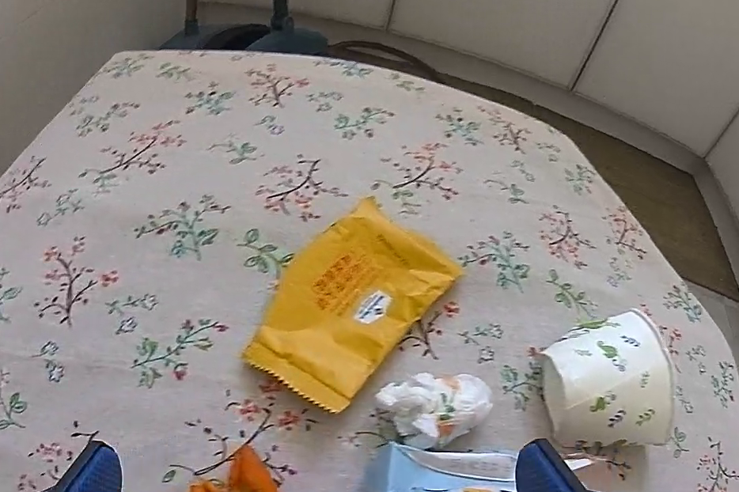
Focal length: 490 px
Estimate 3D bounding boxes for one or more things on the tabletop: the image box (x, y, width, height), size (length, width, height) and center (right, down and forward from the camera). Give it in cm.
- white paper cup: [540, 310, 133, 135], [8.3, 7.6, 4.0], [13.6, 7.8, 25.0] cm
- yellow snack packet: [243, 198, 219, 215], [12.0, 7.3, 1.8], [-1.0, 2.9, 26.2] cm

